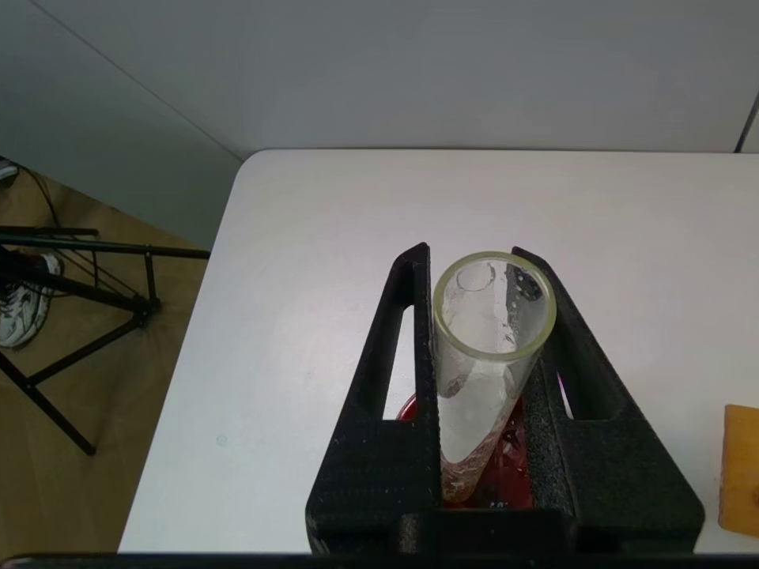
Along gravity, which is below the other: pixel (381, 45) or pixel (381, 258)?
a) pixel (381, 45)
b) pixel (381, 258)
b)
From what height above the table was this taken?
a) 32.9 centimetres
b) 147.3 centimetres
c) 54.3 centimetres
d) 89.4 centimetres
a)
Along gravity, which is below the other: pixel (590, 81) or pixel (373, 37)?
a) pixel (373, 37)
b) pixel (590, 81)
b)
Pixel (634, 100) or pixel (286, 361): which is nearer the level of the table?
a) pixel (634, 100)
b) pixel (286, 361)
b)
